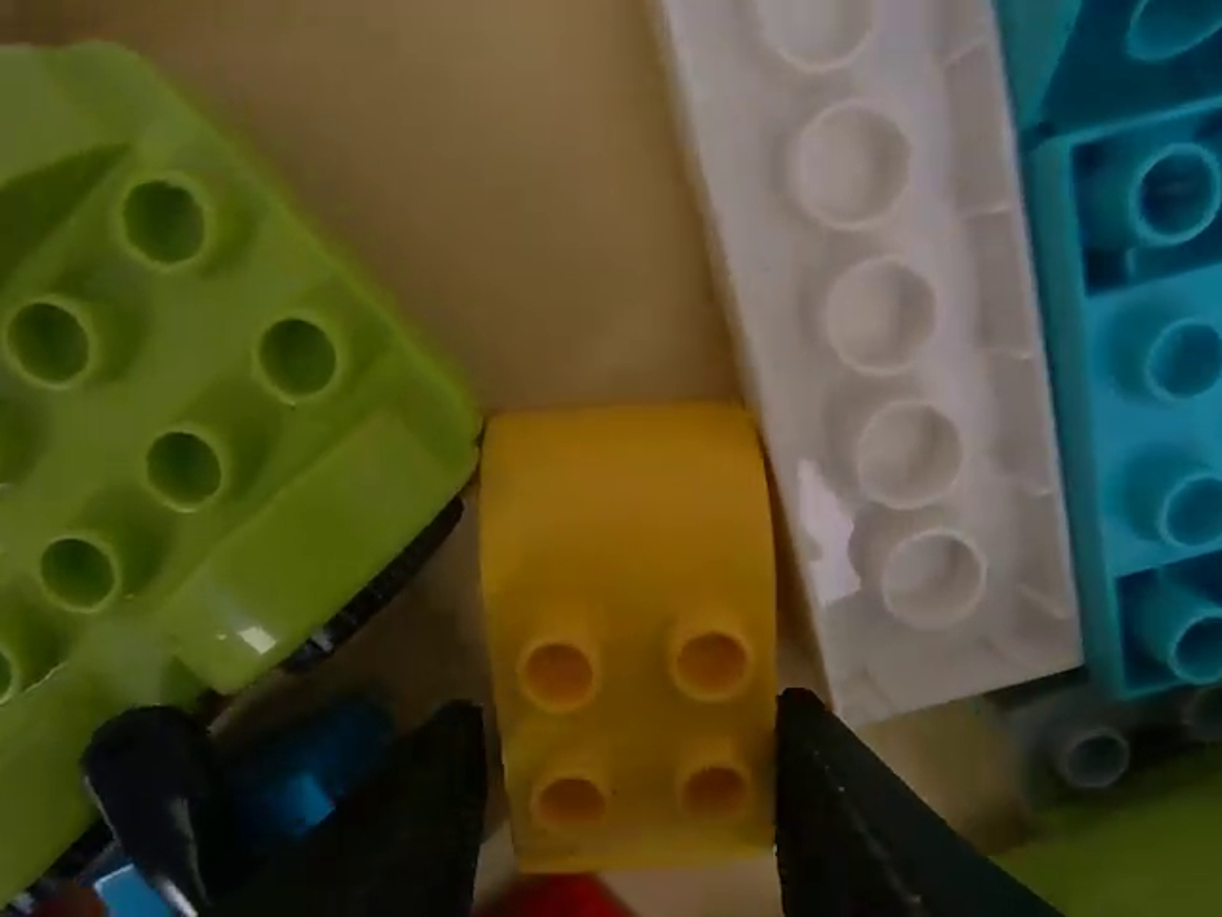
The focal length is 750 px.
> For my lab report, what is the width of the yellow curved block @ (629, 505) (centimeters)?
It's about 3.2 centimeters across.
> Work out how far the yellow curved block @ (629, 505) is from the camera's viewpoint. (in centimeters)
About 8.1 centimeters.
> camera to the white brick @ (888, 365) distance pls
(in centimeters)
8.1 centimeters.
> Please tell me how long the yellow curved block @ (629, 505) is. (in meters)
I'd guess 0.056 meters.
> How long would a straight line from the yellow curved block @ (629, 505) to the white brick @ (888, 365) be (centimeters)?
Estimated: 3.2 centimeters.
